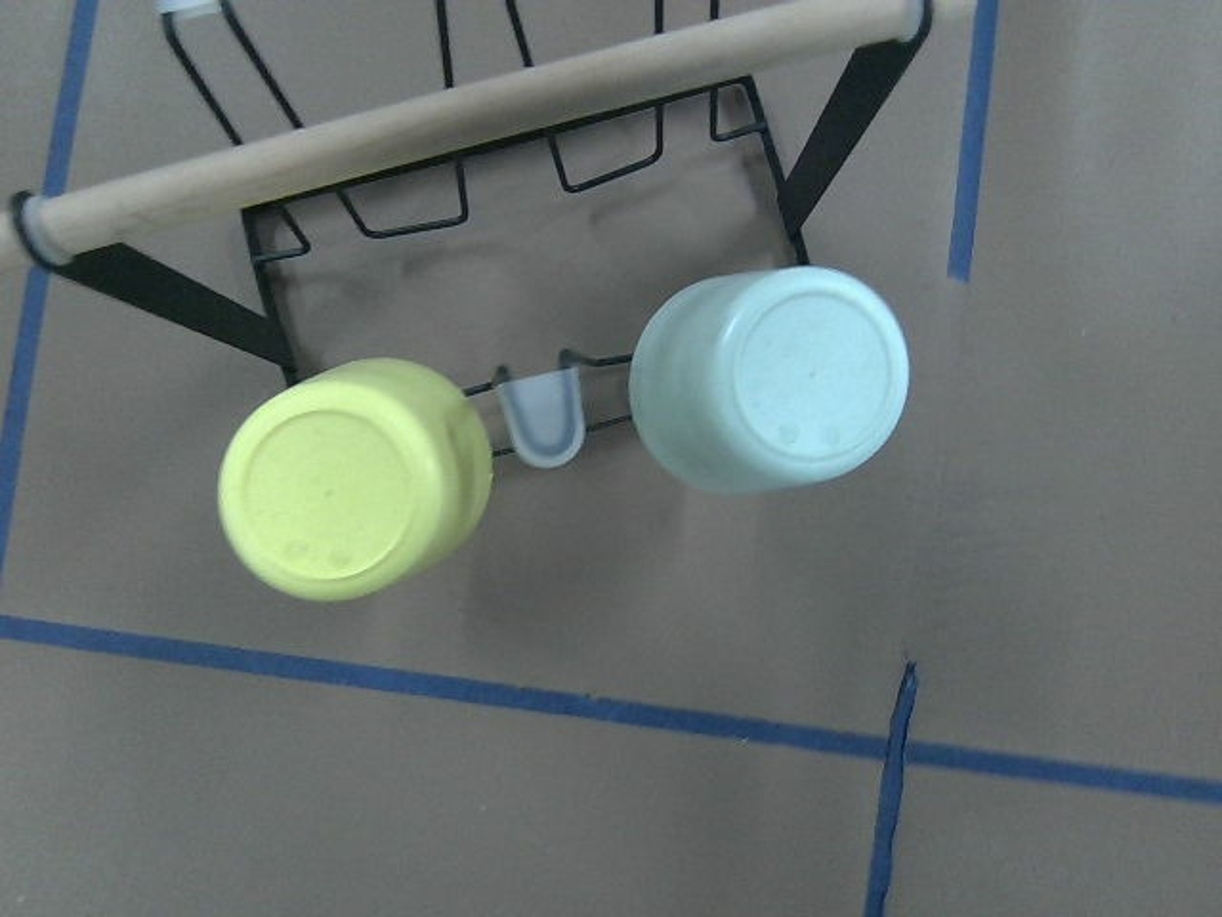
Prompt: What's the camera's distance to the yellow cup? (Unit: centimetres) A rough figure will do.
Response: Approx. 23 centimetres.

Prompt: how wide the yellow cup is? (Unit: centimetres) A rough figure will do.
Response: Approx. 6 centimetres.

